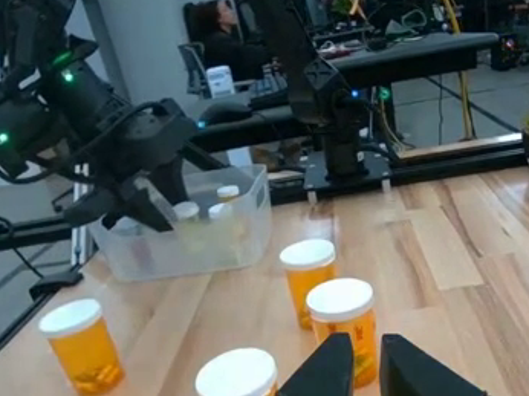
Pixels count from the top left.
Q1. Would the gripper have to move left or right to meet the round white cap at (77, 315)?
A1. Easy: left.

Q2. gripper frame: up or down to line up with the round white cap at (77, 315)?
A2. Move down.

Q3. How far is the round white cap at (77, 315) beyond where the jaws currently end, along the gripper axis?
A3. That'd be 24.6 cm.

